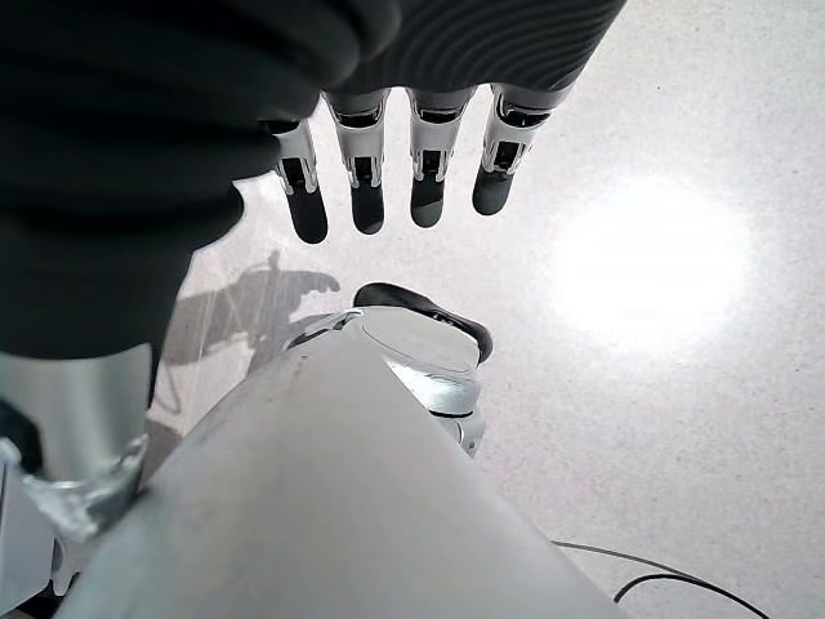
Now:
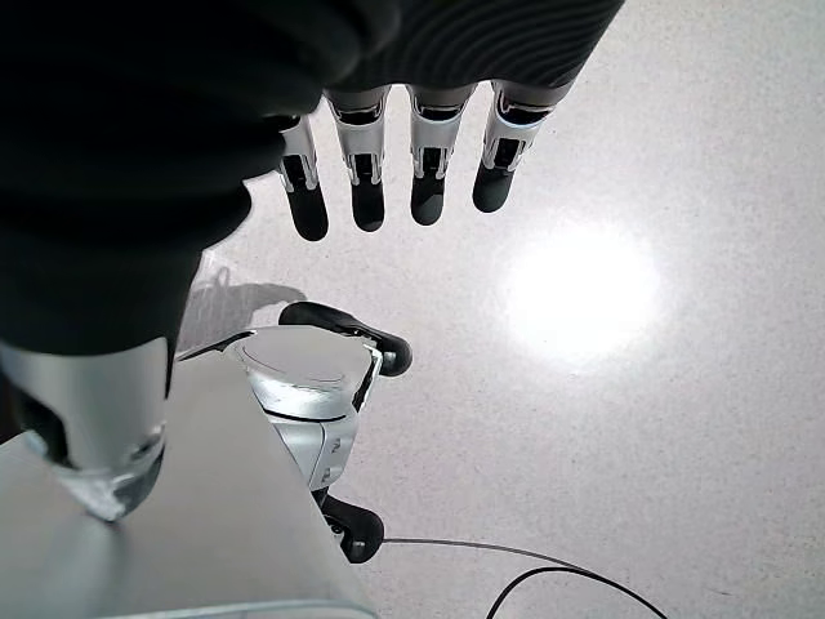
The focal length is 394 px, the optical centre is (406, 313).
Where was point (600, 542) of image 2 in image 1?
[707, 546]
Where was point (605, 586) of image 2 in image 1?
[712, 593]
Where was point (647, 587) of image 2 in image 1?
[761, 596]
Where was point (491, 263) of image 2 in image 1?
[583, 241]
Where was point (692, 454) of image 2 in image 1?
[820, 453]
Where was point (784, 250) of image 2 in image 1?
out of view
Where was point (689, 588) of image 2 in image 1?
[808, 598]
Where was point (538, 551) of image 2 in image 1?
[635, 553]
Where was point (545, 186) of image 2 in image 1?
[647, 150]
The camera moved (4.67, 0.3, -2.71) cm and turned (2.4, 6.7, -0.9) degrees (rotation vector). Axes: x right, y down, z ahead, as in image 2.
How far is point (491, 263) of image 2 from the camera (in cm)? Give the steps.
Same point in image 1: (583, 241)
Lens distortion: small
Without the rotation = (583, 241) rotated by (-2.4, -6.7, 0.9) degrees = (530, 263)
Parallax in x = 530 - 491 = 39 px
Pixels from centre = 530 - 406 = 124 px
Depth = (focal length * move right - pixels from centre * move ahead) / parallax = (394 * 4.67 - 124 * (-2.71)) / 39 = (1839.98 - (-336.04)) / 39 = 2176.02 / 39 = 55.8 cm
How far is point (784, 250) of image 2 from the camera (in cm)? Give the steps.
Same point in image 1: out of view, so can't triangulate
Estimated depth: about 54.5 cm
